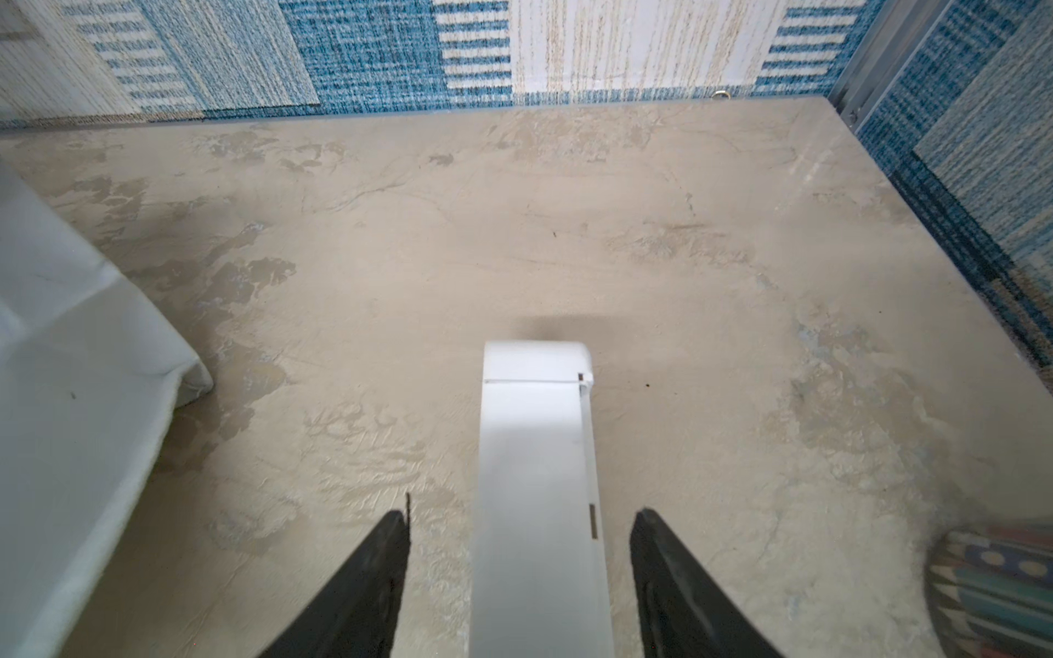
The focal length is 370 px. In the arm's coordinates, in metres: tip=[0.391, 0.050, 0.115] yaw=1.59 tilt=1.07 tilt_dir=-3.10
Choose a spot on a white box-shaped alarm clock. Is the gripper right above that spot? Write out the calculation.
White box-shaped alarm clock: pixel (535, 456)
Spot straight below the gripper: (526, 550)
Error right in the image: about 0.004 m
Error up in the image: about 0.028 m
Image right, in the arm's axes = (cos(yaw), sin(yaw)) = (cos(1.59), sin(1.59)) = (-0.019, 1.000)
Image up, in the arm's axes = (-sin(yaw), cos(yaw)) = (-1.000, -0.019)
Move = error right * image right + error up * image up = 0.004 * (-0.019, 1.000) + 0.028 * (-1.000, -0.019) = (-0.028, 0.003) m
Target = tip + move = (0.391, 0.050) + (-0.028, 0.003) = (0.363, 0.053) m
Length of the move = sqrt((-0.028)^2 + 0.003^2) = 0.028 m
Lined up (within 0.02 m)? 0.028 >= 0.02, so no
